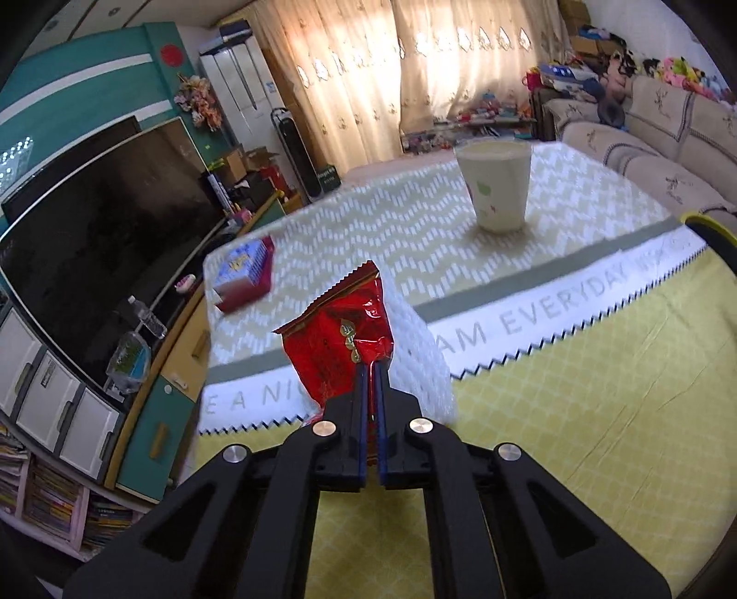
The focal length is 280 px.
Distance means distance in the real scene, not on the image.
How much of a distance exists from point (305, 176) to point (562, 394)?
2412 mm

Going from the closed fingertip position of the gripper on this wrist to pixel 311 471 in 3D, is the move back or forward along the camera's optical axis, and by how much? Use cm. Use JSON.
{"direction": "back", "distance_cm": 7.0}

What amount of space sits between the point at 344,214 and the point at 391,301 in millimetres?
242

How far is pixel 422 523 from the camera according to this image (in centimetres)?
11.3

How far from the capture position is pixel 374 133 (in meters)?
2.384

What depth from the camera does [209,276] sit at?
0.356 m

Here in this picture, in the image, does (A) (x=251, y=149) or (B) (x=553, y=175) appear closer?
(B) (x=553, y=175)

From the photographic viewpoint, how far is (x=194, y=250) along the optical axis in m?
1.461

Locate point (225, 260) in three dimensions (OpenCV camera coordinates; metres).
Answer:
(-0.183, -0.057, 0.334)

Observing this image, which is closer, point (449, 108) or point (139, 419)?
point (139, 419)

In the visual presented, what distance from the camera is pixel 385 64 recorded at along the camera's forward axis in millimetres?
1889

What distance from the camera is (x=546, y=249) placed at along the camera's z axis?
0.223m

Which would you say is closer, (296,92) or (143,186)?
(143,186)

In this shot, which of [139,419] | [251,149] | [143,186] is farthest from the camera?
[251,149]

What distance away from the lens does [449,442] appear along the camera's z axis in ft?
0.221

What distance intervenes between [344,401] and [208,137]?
2491 millimetres

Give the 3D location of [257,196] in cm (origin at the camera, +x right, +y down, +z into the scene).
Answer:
(-75.4, -74.7, 177.0)

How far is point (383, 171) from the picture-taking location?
2147 millimetres

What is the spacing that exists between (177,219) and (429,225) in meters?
1.631

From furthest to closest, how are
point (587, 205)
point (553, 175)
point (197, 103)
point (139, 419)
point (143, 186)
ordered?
point (197, 103) > point (143, 186) > point (139, 419) > point (553, 175) > point (587, 205)

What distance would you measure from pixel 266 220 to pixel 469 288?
1.822 m

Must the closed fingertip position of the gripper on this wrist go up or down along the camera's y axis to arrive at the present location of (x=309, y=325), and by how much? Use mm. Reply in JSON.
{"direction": "up", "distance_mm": 23}

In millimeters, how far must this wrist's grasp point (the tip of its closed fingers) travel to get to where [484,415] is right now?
78

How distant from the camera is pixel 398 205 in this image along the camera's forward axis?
1.130ft

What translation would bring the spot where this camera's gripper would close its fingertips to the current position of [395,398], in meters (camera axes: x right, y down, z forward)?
(0.010, -0.003, -0.039)

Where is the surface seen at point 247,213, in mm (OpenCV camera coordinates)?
(-753, -575, 1618)

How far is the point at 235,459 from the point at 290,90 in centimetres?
295.8
